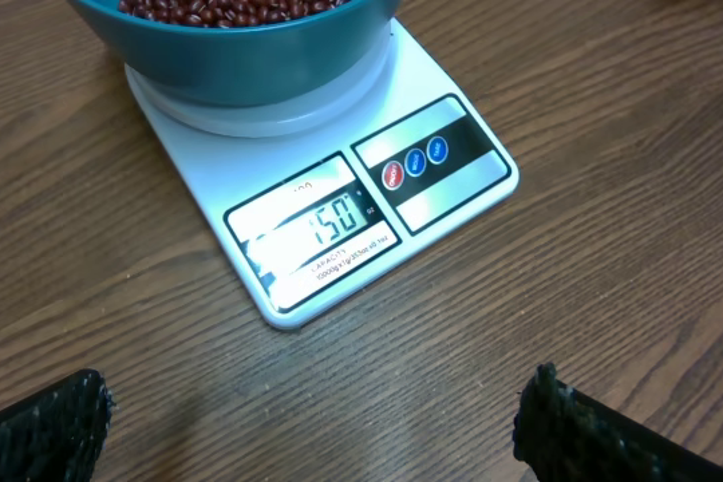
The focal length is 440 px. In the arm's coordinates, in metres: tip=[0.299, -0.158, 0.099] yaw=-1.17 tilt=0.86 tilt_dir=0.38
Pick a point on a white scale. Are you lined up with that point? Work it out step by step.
White scale: pixel (336, 176)
Going straight down, the gripper lands at: (312, 412)
Offset right in the image ~ 0.010 m
Offset up in the image ~ 0.108 m
Image right, in the arm's axes = (cos(yaw), sin(yaw)) = (cos(-1.17), sin(-1.17)) = (0.390, -0.921)
Image up, in the arm's axes = (-sin(yaw), cos(yaw)) = (0.921, 0.390)
Move = offset right * image right + offset up * image up = 0.010 * (0.390, -0.921) + 0.108 * (0.921, 0.390) = (0.103, 0.033) m
New position = tip + move = (0.299, -0.158) + (0.103, 0.033) = (0.402, -0.125) m
Length of the move = sqrt(0.103**2 + 0.033**2) = 0.108 m
Lined up (within 0.02 m)? 0.108 >= 0.02, so no
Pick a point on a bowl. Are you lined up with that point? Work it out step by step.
Bowl: pixel (244, 66)
Going straight down, the gripper lands at: (312, 412)
Offset right in the image ~ -0.027 m
Offset up in the image ~ 0.115 m
Image right, in the arm's axes = (cos(yaw), sin(yaw)) = (cos(-1.17), sin(-1.17)) = (0.390, -0.921)
Image up, in the arm's axes = (-sin(yaw), cos(yaw)) = (0.921, 0.390)
Move = offset right * image right + offset up * image up = -0.027 * (0.390, -0.921) + 0.115 * (0.921, 0.390) = (0.095, 0.070) m
New position = tip + move = (0.299, -0.158) + (0.095, 0.070) = (0.394, -0.088) m
Length of the move = sqrt(0.095**2 + 0.070**2) = 0.118 m
Lined up (within 0.02 m)? 0.118 >= 0.02, so no
